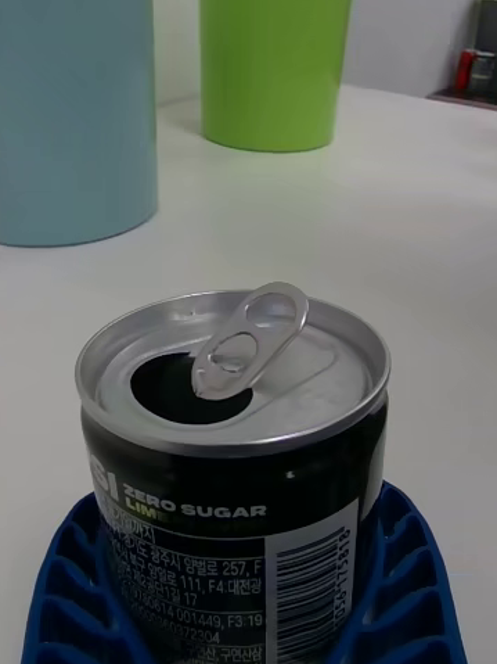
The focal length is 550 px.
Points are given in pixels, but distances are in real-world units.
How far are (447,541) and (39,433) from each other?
0.166 metres

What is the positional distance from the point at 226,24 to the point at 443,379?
16.47 inches

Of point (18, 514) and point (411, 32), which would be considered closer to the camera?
point (18, 514)

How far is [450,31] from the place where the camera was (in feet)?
4.411

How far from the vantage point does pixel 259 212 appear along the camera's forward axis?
17.15 inches

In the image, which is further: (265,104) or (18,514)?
(265,104)

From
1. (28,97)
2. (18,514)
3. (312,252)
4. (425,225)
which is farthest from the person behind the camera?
(425,225)

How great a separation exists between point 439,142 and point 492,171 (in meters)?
0.105

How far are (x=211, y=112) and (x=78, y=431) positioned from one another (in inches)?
17.44

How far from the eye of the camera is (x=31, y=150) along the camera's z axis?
1.097 feet

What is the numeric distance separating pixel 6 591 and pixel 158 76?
2.173 ft

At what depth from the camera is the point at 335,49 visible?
53.3 cm

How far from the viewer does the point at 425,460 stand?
0.731 feet

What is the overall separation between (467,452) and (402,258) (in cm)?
17.9

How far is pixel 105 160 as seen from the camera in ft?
1.173

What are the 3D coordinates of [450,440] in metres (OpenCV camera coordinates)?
(0.086, 0.046, 0.233)

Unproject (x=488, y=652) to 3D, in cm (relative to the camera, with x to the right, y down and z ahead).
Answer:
(7.1, 9.5, 16.3)

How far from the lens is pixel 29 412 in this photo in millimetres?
242

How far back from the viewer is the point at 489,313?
1.039ft

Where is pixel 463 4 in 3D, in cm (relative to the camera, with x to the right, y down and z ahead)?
(54.4, -82.9, 134.0)

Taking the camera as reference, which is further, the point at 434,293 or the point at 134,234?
the point at 134,234

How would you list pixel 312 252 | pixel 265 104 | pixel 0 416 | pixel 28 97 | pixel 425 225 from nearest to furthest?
pixel 0 416
pixel 28 97
pixel 312 252
pixel 425 225
pixel 265 104

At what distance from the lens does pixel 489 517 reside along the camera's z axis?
202mm
